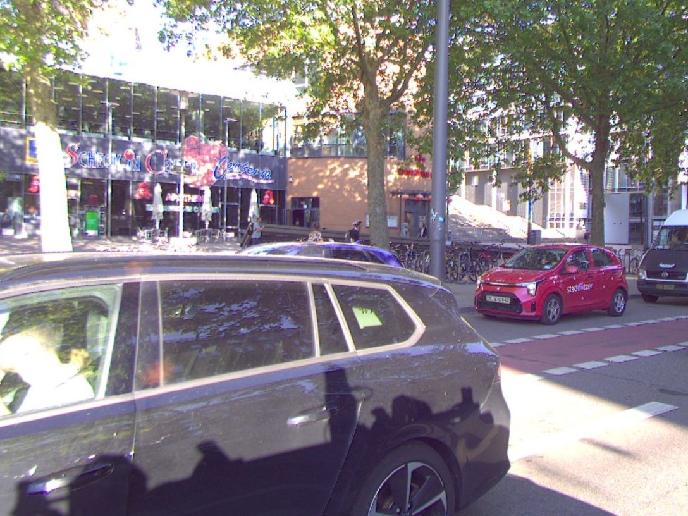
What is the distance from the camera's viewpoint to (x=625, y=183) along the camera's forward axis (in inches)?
2703

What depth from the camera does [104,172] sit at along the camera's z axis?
39479 mm

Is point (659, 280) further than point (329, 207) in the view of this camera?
No

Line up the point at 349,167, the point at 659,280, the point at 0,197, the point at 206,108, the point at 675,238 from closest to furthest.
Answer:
1. the point at 659,280
2. the point at 675,238
3. the point at 0,197
4. the point at 349,167
5. the point at 206,108

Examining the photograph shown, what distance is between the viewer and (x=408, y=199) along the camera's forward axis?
51.8 m

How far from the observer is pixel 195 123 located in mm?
44743

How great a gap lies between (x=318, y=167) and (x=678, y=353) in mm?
38519

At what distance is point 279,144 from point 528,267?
37544 millimetres

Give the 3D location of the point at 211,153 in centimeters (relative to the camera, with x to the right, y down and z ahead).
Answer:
(-903, -692, 4338)

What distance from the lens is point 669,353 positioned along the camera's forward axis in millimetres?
8357

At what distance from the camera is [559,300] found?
11.5 metres

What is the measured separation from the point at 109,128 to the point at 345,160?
51.3 feet

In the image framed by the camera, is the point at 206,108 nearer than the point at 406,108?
No

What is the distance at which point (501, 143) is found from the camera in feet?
86.9

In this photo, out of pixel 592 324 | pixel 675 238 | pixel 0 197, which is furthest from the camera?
pixel 0 197

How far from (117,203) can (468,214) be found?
4060 centimetres

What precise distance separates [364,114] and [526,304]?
30.4 ft

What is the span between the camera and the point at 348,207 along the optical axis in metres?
45.0

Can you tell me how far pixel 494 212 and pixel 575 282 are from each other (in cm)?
6276

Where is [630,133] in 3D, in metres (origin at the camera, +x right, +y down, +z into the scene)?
(15.83, -6.66, 33.71)

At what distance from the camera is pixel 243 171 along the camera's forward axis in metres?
44.9

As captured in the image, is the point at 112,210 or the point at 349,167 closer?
the point at 112,210

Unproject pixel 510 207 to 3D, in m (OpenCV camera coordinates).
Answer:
(20.87, -6.13, 77.19)
